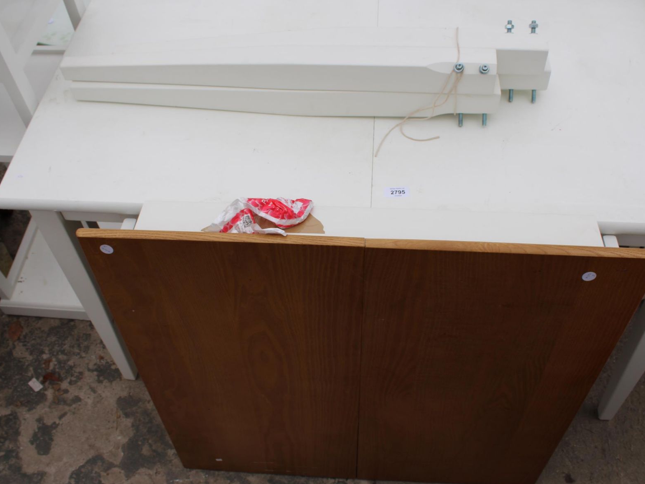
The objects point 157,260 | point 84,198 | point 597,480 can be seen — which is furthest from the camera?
point 597,480

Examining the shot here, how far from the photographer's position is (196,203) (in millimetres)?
1119

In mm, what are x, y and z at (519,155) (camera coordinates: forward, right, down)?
(1224, 396, -175)

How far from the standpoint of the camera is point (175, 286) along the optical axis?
3.34ft

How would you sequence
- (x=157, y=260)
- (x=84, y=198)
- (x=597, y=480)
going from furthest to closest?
(x=597, y=480) → (x=84, y=198) → (x=157, y=260)

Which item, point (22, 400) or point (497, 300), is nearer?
point (497, 300)

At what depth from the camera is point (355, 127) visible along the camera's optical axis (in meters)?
1.28

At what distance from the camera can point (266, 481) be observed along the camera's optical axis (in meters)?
1.52

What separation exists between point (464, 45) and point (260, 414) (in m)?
0.89

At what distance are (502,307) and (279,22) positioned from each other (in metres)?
0.91

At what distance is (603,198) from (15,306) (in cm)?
161

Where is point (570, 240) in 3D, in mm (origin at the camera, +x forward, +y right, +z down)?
(1042, 425, -3)

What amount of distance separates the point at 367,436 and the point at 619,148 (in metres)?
0.81

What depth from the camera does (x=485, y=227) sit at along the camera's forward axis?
42.1 inches

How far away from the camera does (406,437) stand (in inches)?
53.4

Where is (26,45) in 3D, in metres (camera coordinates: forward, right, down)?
(1.31, -0.64, -0.42)

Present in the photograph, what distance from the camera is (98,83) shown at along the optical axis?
4.34 feet

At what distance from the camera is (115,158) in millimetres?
1235

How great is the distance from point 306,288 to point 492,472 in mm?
778

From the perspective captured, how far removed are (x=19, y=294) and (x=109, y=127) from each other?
80 centimetres

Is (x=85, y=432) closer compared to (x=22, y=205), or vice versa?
(x=22, y=205)

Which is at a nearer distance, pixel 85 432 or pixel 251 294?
pixel 251 294

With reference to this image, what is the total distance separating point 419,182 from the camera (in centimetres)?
118
